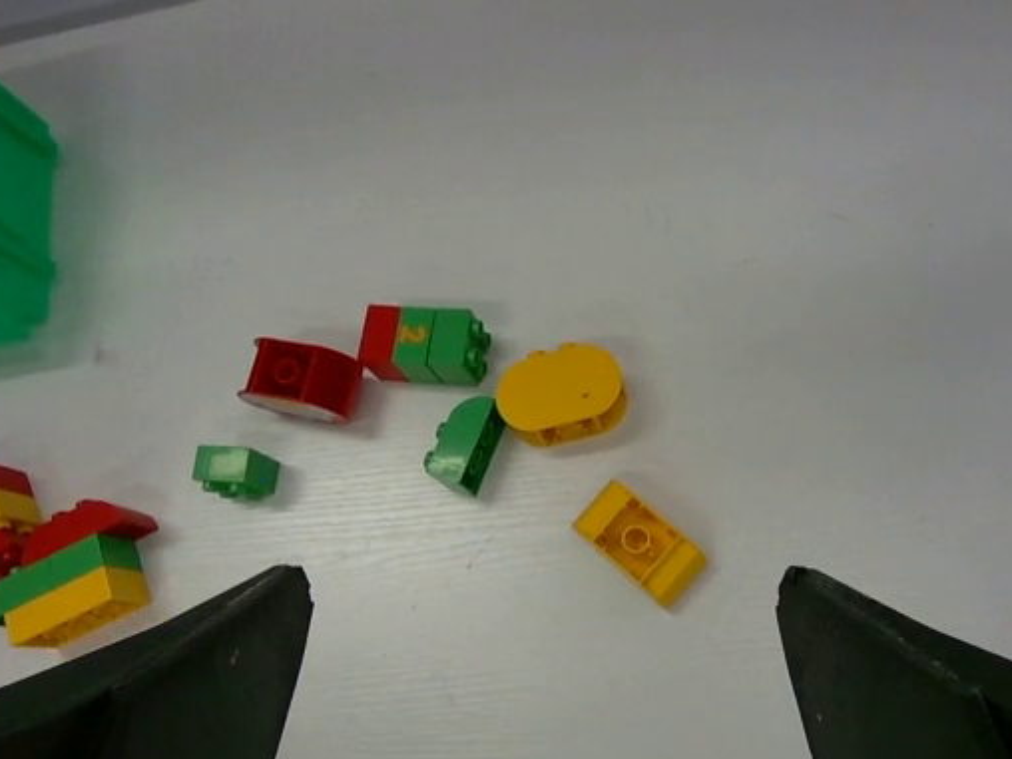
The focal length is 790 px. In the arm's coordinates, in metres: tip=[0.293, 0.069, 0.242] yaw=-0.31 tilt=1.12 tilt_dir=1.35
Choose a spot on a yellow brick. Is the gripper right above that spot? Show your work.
Yellow brick: at (638, 540)
Where the gripper would land: (639, 641)
Offset right in the picture: about 0.002 m
Offset up in the picture: about 0.047 m
Picture right, in the arm's axes = (cos(yaw), sin(yaw)) = (cos(-0.31), sin(-0.31)) = (0.952, -0.305)
Picture up, in the arm's axes = (-sin(yaw), cos(yaw)) = (0.305, 0.952)
Move = offset right * picture right + offset up * picture up = 0.002 * (0.952, -0.305) + 0.047 * (0.305, 0.952) = (0.016, 0.044) m
Goal = tip + move = (0.293, 0.069) + (0.016, 0.044) = (0.309, 0.113) m
Distance to move = sqrt(0.016^2 + 0.044^2) = 0.047 m
Lined up (within 0.02 m)? 0.047 >= 0.02, so no
